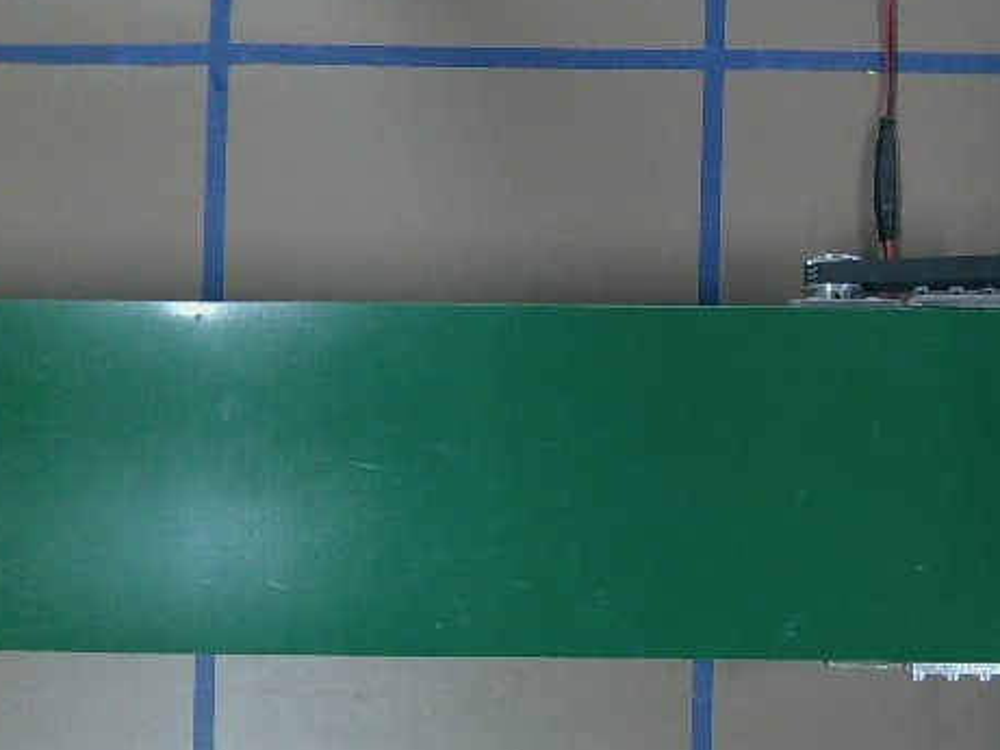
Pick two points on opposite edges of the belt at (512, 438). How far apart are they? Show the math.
True size ≈ 14.6 cm
Edges: (509, 656), (514, 307)
Apparent size = √((514 − 509)² + (656 − 307)²) = 349 px
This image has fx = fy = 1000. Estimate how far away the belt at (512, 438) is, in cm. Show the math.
Distance = focal length × true size / apparent size = 1000 × 14.6 / 349 = 41.8 cm
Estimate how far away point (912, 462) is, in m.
0.419
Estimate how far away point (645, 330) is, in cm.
41.7
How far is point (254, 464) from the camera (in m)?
0.419
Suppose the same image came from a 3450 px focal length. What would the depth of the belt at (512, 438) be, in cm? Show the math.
Distance = focal length × true size / apparent size = 3450 × 14.6 / 349 = 144.3 cm
